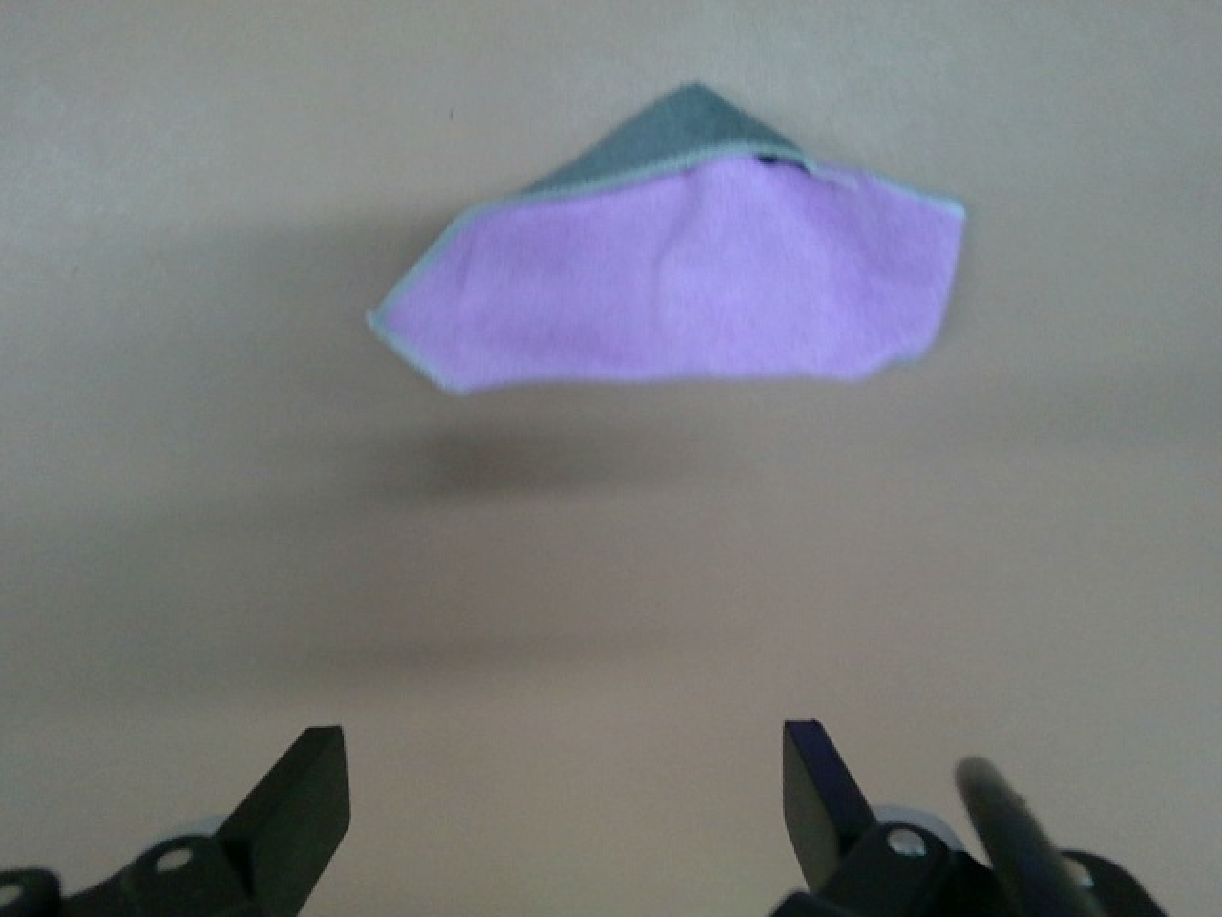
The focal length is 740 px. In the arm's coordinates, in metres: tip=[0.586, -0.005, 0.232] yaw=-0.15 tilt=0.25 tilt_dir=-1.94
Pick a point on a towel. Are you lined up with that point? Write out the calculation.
Towel: pixel (678, 268)
Where the gripper would land: (614, 420)
Error right in the image ≈ 0.031 m
Error up in the image ≈ 0.076 m
Image right, in the arm's axes = (cos(yaw), sin(yaw)) = (cos(-0.15), sin(-0.15)) = (0.989, -0.149)
Image up, in the arm's axes = (-sin(yaw), cos(yaw)) = (0.149, 0.989)
Move = error right × image right + error up × image up = 0.031 × (0.989, -0.149) + 0.076 × (0.149, 0.989) = (0.042, 0.071) m
Goal = tip + move = (0.586, -0.005) + (0.042, 0.071) = (0.628, 0.066) m
Distance to move = √(0.042² + 0.071²) = 0.082 m
Lined up (within 0.02 m)? 0.082 ≥ 0.02, so no
